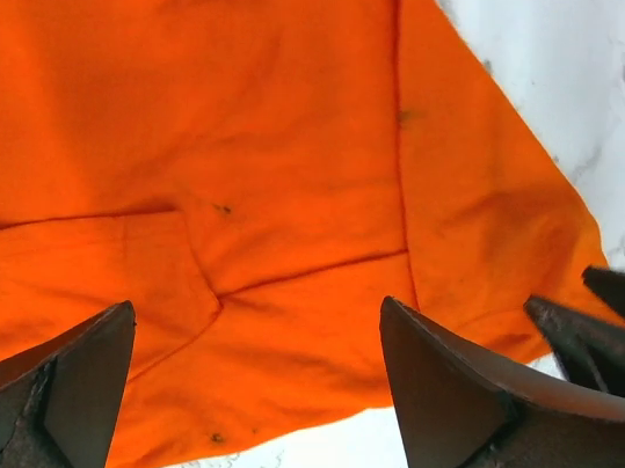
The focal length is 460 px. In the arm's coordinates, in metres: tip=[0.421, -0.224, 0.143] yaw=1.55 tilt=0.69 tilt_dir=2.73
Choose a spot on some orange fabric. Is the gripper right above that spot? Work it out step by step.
Orange fabric: pixel (249, 155)
Going straight down, the gripper lands at: (193, 236)
Error right in the picture ≈ 0.035 m
Error up in the picture ≈ 0.045 m
Picture right, in the arm's axes = (cos(yaw), sin(yaw)) = (cos(1.55), sin(1.55)) = (0.021, 1.000)
Picture up, in the arm's axes = (-sin(yaw), cos(yaw)) = (-1.000, 0.021)
Move = error right * picture right + error up * picture up = 0.035 * (0.021, 1.000) + 0.045 * (-1.000, 0.021) = (-0.044, 0.036) m
New position = tip + move = (0.421, -0.224) + (-0.044, 0.036) = (0.377, -0.188) m
Length of the move = sqrt((-0.044)^2 + 0.036^2) = 0.057 m
Lined up (within 0.02 m)? 0.057 >= 0.02, so no
